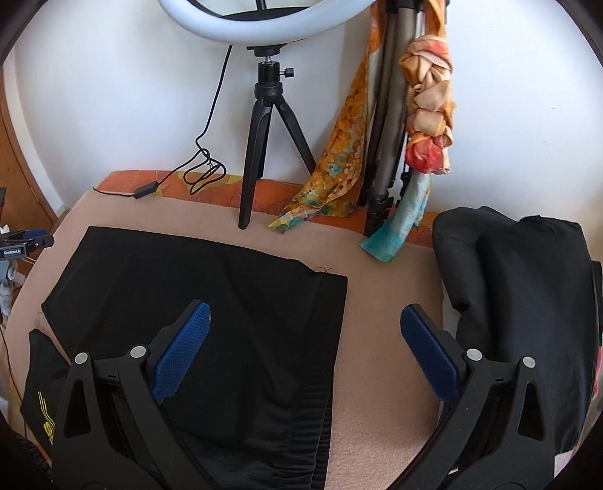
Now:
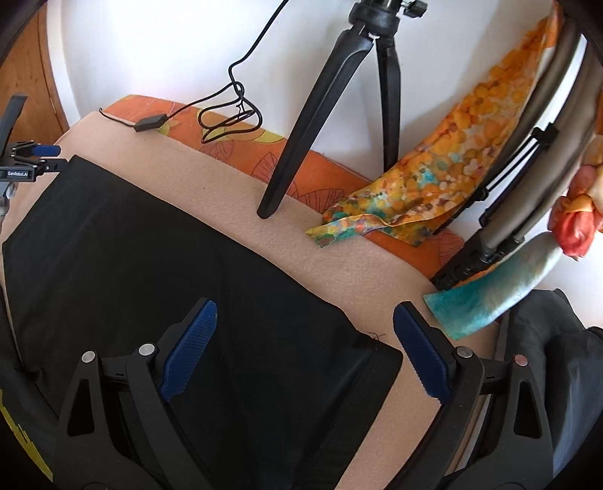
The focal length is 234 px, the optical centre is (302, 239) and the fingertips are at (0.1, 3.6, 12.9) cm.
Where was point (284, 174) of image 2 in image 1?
[246, 197]
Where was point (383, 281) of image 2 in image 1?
[327, 242]
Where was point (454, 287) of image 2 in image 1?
[377, 231]
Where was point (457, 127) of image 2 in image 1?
[342, 131]
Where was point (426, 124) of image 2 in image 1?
[325, 137]
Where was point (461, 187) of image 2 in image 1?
[356, 166]
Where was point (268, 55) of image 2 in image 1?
[218, 125]
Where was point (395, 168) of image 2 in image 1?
[315, 172]
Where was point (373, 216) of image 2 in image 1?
[307, 205]
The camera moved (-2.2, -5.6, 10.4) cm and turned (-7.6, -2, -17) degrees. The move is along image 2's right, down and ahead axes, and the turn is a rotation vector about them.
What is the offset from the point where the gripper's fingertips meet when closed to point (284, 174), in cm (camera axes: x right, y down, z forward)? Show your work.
In image 1: (246, 197)
Lens distortion: small
With the camera's turn undone = (246, 197) rotated by (7.6, 2, 17) degrees = (272, 151)
Shift in y = 151 - 174 = -23 px
Pixels from centre = 151 - 239 = -88 px
Depth = (focal length * move down - pixels from centre * move ahead) / shift = (234 * (-5.6) - (-88) * 10.4) / (-23) = (-1310.4 - (-915.2)) / (-23) = -395.2 / (-23) = 17.2 cm
Right of the camera = (x - centre x) * depth / focal length = (284 - 302) * 17.2 / 234 = -1.3 cm
Down from the camera = (y - centre y) * depth / focal length = (174 - 239) * 17.2 / 234 = -4.8 cm
From the fingertips = (right, down, depth) - fingertips = (-1.3, -4.8, 17.2) - (0.1, 3.6, 12.9) = (-1.4, -8.4, 4.3) cm
Would closing now pinch that exact spot? no
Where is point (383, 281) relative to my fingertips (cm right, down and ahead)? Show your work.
In image 1: (327, 242)
Lens distortion: small
With the camera's turn undone = (327, 242) rotated by (7.6, 2, 17) degrees = (338, 220)
Shift in y = 220 - 281 = -61 px
Pixels from centre = 220 - 239 = -19 px
Depth = (focal length * move down - pixels from centre * move ahead) / shift = (234 * (-5.6) - (-19) * 10.4) / (-61) = (-1310.4 - (-197.6)) / (-61) = -1112.8 / (-61) = 18.2 cm
Right of the camera ≈ 6.6 cm
Down from the camera ≈ 3.5 cm
From the fingertips = (right, down, depth) - fingertips = (6.6, 3.5, 18.2) - (0.1, 3.6, 12.9) = (6.5, -0.1, 5.3) cm
Would closing now pinch that exact spot? no
